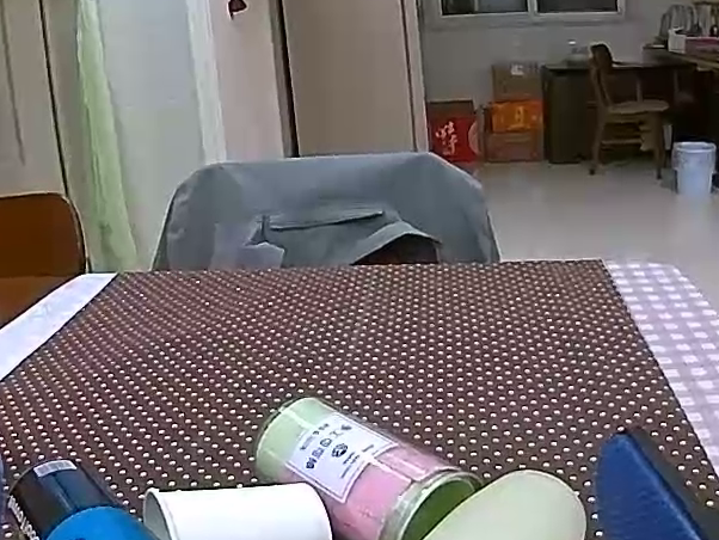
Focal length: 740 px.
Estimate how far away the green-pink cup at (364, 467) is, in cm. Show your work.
True size ≈ 5.8 cm
Opposite edges: (332, 526), (384, 434)
Apparent size = √((384 - 332)² + (526 - 434)²) = 106 px
Depth = focal length · true size / apparent size = 740 · 5.8 / 106 = 40.5 cm
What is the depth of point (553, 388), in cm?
55.6
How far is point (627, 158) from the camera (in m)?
4.441
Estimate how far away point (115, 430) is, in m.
0.561
